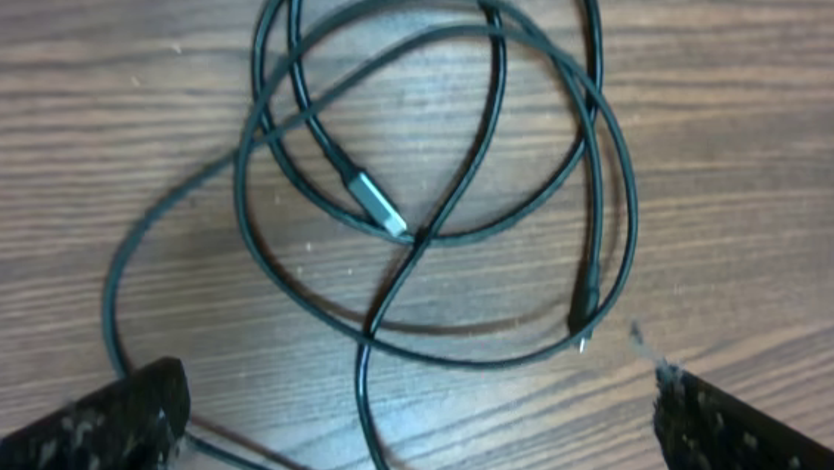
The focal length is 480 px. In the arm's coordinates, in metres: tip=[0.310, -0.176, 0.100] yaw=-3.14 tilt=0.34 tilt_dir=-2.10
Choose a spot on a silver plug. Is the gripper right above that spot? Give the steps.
Silver plug: at (381, 207)
Spot straight below the gripper: (380, 258)
Offset right in the image ≈ 0.000 m
Offset up in the image ≈ 0.023 m
Image right, in the arm's axes = (cos(yaw), sin(yaw)) = (cos(-3.14), sin(-3.14)) = (-1.000, -0.002)
Image up, in the arm's axes = (-sin(yaw), cos(yaw)) = (0.002, -1.000)
Move = offset right × image right + offset up × image up = 0.000 × (-1.000, -0.002) + 0.023 × (0.002, -1.000) = (0.000, -0.023) m
Target = tip + move = (0.310, -0.176) + (0.000, -0.023) = (0.310, -0.199) m
Length of the move = √(0.000² + (-0.023)²) = 0.023 m
Lined up (within 0.02 m)? 0.023 ≥ 0.02, so no
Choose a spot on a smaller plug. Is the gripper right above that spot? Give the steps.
Smaller plug: at (580, 315)
Spot straight below the gripper: (380, 258)
Offset right in the image ≈ 0.092 m
Offset up in the image ≈ -0.029 m
Image right, in the arm's axes = (cos(yaw), sin(yaw)) = (cos(-3.14), sin(-3.14)) = (-1.000, -0.002)
Image up, in the arm's axes = (-sin(yaw), cos(yaw)) = (0.002, -1.000)
Move = offset right × image right + offset up × image up = 0.092 × (-1.000, -0.002) + (-0.029) × (0.002, -1.000) = (-0.092, 0.029) m
Target = tip + move = (0.310, -0.176) + (-0.092, 0.029) = (0.218, -0.147) m
Length of the move = √((-0.092)² + 0.029²) = 0.096 m
Lined up (within 0.02 m)? 0.096 ≥ 0.02, so no
